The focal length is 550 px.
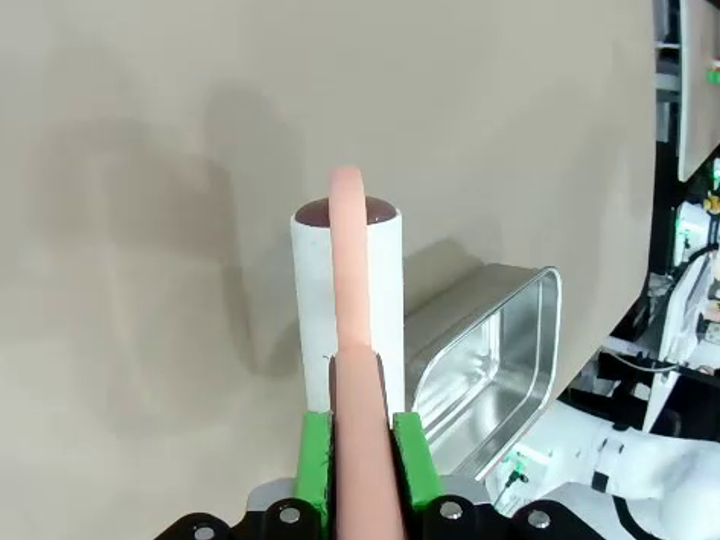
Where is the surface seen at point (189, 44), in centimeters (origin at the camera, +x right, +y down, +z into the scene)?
(-7.1, -9.5, 21.1)

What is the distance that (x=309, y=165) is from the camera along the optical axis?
272mm

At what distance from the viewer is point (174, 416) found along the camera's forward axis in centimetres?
23.9

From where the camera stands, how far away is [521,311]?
422 millimetres

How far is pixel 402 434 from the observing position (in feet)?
0.440

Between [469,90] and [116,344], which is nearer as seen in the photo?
[116,344]

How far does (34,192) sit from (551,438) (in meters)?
0.814

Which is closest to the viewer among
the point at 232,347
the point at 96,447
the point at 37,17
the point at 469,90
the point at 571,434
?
the point at 37,17

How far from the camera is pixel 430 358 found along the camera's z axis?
289 millimetres

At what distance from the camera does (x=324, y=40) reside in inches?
10.32

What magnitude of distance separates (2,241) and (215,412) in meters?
0.132

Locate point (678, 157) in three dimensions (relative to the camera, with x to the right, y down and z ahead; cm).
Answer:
(94.0, -34.4, 143.2)

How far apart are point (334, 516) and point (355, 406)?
0.033 metres

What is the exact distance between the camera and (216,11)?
216 mm

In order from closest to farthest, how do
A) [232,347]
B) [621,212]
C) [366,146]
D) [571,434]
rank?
[232,347], [366,146], [621,212], [571,434]

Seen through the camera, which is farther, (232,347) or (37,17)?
(232,347)

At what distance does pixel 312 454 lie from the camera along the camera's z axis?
0.124m

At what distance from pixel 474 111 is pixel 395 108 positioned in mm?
86

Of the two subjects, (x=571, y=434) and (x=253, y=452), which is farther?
(x=571, y=434)

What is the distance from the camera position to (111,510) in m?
0.220

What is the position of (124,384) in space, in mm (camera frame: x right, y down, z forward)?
(-101, 48, 218)

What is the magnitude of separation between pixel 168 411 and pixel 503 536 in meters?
0.179

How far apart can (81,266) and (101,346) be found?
0.034 m
